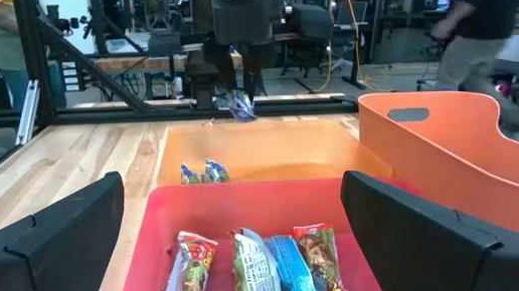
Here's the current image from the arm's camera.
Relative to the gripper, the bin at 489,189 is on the right.
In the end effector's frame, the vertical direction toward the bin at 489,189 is down.
